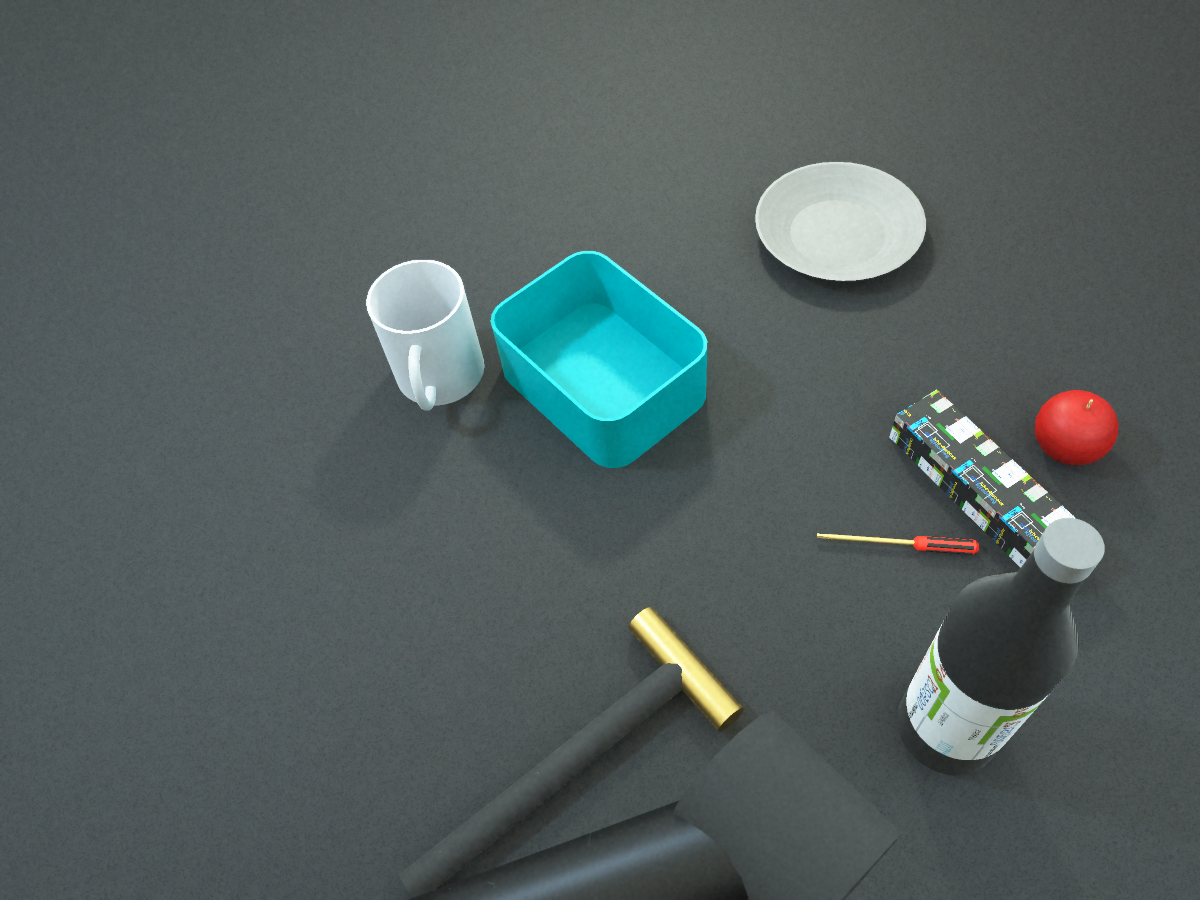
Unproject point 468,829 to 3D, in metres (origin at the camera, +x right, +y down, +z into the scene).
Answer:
(-0.096, 0.278, 0.726)

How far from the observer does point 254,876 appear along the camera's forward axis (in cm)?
74.3

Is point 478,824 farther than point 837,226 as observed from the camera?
No

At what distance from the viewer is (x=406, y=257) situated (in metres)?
1.087

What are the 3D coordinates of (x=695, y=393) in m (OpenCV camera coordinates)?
(0.089, -0.052, 0.919)

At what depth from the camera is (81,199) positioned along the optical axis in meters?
1.181

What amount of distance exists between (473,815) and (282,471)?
386 mm

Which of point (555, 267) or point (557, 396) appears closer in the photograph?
point (557, 396)

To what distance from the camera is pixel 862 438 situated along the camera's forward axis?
0.915 meters

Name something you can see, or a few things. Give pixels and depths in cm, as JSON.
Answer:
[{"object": "hammer", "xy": [582, 750], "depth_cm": 75.2}, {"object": "mug", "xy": [431, 348], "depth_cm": 90.2}]

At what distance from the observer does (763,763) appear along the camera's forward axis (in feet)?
1.486

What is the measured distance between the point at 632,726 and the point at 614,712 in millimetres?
18

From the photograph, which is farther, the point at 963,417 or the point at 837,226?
the point at 837,226

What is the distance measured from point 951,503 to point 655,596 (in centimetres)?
27.4

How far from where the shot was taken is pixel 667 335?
3.132 ft

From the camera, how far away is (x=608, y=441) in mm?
881

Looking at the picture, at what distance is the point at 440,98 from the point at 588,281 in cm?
40.3

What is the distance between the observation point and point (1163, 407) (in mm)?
909
